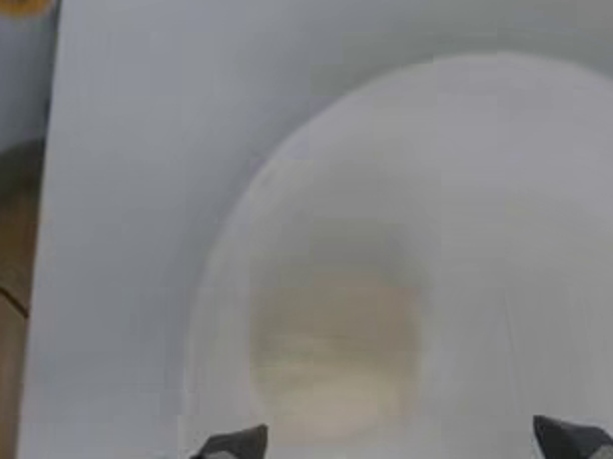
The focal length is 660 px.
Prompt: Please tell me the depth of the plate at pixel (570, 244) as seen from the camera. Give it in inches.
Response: ~13 inches

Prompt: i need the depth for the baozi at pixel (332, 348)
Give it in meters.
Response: ~0.31 meters

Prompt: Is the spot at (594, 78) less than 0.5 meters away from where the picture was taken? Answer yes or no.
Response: Yes

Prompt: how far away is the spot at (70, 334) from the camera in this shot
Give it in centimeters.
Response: ~31 centimeters

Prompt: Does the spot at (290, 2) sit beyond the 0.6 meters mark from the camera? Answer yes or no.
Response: No

